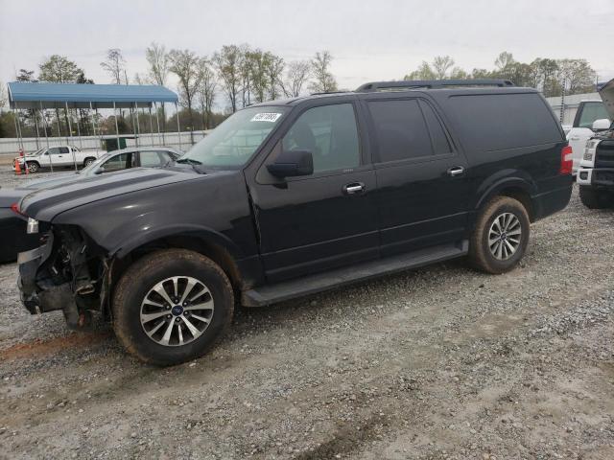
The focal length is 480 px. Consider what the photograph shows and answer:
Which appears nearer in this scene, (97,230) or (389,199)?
(97,230)

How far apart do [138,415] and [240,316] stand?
161 cm

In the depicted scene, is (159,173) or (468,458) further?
(159,173)

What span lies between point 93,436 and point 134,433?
24 cm

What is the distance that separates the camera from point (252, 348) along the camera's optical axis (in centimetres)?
393

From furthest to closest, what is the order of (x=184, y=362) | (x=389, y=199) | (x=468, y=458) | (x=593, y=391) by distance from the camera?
1. (x=389, y=199)
2. (x=184, y=362)
3. (x=593, y=391)
4. (x=468, y=458)

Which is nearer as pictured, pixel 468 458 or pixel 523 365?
pixel 468 458

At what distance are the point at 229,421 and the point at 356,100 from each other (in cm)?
300

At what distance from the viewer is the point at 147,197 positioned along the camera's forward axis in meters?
3.53

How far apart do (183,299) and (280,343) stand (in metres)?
0.91

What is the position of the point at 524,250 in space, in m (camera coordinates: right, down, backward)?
(2.51, 0.24, -5.57)

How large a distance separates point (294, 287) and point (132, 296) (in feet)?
4.29

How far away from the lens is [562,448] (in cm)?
263

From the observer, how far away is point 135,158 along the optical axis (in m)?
11.2

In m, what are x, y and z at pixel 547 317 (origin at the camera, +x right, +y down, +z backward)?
(2.12, 0.78, -4.26)

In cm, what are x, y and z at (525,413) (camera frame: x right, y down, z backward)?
(133, 112, -294)

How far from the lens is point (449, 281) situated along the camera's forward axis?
5301 mm

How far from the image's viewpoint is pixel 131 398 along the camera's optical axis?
3281 mm

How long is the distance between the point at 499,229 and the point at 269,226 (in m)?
2.80

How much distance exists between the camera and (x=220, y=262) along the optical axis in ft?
13.0

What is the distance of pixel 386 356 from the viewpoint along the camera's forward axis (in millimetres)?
3701

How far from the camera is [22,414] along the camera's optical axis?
10.3 ft

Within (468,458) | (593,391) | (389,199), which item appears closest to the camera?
(468,458)
